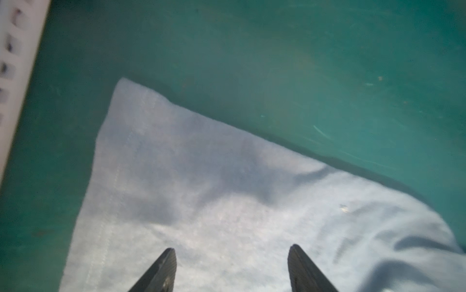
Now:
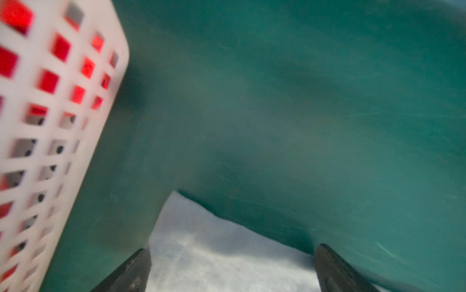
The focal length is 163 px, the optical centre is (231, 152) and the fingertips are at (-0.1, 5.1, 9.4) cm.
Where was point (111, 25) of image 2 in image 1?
out of view
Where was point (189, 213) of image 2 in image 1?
[142, 98]
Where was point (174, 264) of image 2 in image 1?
[133, 151]
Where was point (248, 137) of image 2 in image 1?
[196, 23]
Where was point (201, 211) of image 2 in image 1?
[154, 95]
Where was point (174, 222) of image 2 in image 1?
[127, 107]
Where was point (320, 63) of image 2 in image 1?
out of view
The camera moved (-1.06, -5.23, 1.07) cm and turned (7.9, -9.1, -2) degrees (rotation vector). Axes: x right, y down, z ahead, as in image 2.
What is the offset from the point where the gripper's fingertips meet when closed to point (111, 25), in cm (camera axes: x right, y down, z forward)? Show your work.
Match in image 1: out of view, so can't triangulate
Depth by eye ~ 7.5 cm
Right of the camera ~ -5.5 cm
Down from the camera ~ -5.4 cm
From the fingertips = (right, down, depth) - fingertips = (-5.5, -5.4, 7.5) - (-0.1, 5.1, 9.4) = (-5.4, -10.5, -1.9) cm
If I closed now, would that point be between the fingertips? no
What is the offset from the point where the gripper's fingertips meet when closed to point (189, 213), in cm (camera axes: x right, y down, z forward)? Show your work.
Match in image 1: (142, 98)
Lens distortion: small, but non-square pixels can throw off triangulation
Depth by eye ~ 10.2 cm
Right of the camera ~ -2.6 cm
Down from the camera ~ 3.6 cm
From the fingertips = (right, down, depth) - fingertips = (-2.6, 3.6, 10.2) - (-0.1, 5.1, 9.4) = (-2.5, -1.5, 0.8) cm
If I closed now, would that point be between the fingertips? maybe
